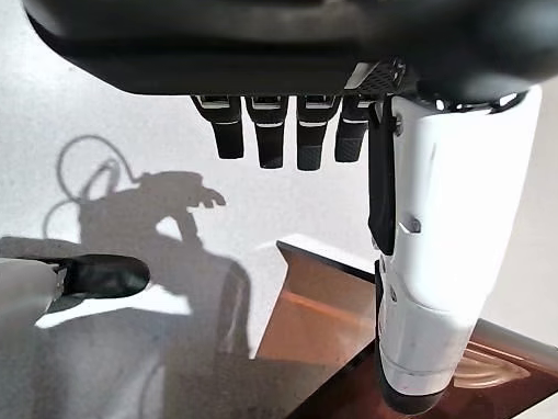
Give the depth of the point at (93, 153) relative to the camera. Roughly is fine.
about 53 cm
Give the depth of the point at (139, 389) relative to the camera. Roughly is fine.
about 52 cm
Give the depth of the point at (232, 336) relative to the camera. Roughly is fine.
about 58 cm
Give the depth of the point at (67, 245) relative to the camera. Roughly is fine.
about 51 cm
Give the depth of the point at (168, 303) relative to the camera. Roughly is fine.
about 55 cm
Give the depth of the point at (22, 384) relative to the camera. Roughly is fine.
about 48 cm
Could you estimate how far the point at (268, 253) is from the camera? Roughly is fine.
about 62 cm
